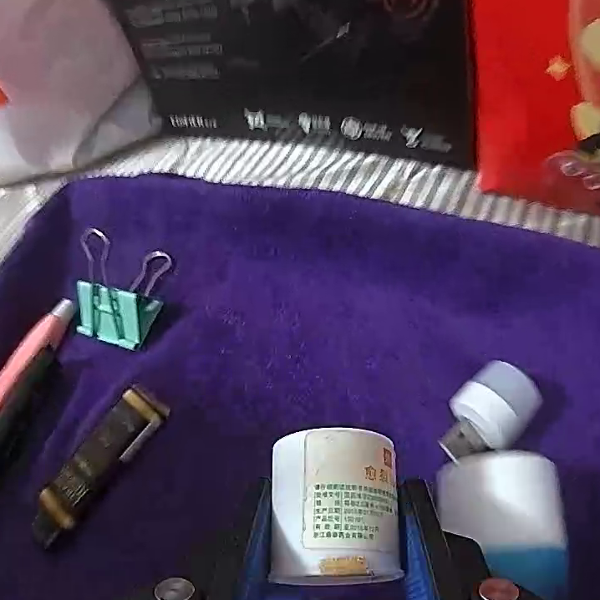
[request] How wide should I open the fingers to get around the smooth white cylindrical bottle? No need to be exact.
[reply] 3 cm
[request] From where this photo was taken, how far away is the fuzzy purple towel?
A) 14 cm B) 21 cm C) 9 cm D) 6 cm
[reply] B) 21 cm
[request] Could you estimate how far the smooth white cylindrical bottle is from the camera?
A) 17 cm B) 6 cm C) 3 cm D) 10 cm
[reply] D) 10 cm
